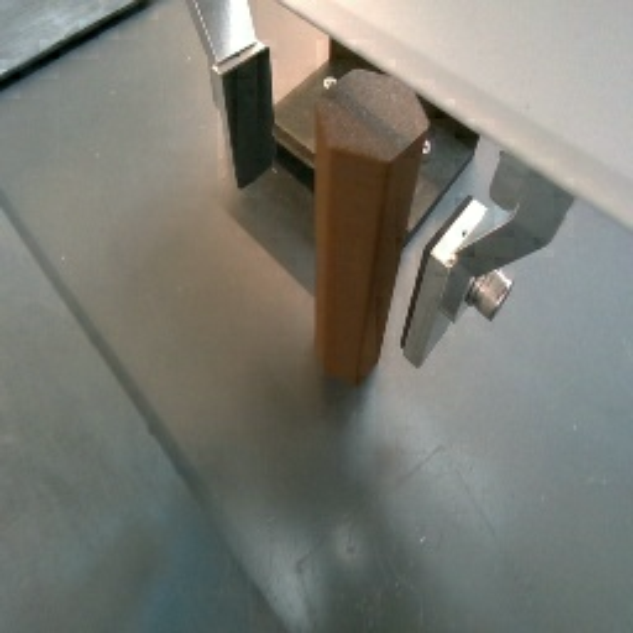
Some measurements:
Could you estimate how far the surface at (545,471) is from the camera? 16.5 cm.
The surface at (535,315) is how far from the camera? 19.7 cm.
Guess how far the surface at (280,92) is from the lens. 28.1 cm.
